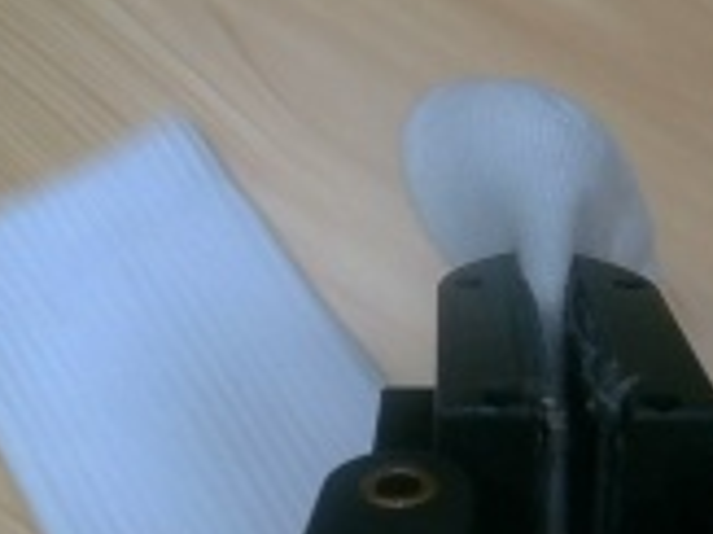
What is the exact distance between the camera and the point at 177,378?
0.201 meters

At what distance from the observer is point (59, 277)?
0.702 feet

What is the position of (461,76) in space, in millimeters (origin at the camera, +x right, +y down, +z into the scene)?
(26, -46, 232)

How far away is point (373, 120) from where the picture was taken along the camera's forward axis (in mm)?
229

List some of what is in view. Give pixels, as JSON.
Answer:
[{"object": "held sock", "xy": [527, 177]}]

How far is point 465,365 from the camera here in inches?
3.32

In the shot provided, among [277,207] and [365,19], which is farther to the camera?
[365,19]

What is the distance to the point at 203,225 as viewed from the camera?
0.218 meters

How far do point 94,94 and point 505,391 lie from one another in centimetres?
18.2

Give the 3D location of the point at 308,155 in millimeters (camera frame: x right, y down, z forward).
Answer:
(-11, -26, 225)

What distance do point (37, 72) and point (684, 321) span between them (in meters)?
0.164

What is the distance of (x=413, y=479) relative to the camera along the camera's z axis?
0.073 metres

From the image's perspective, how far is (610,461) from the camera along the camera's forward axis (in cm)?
7.6

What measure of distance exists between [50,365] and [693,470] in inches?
6.28

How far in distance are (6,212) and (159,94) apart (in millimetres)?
45

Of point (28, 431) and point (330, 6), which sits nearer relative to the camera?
point (28, 431)

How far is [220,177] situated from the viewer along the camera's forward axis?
0.223 m

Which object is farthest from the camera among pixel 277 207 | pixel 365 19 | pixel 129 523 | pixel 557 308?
pixel 365 19
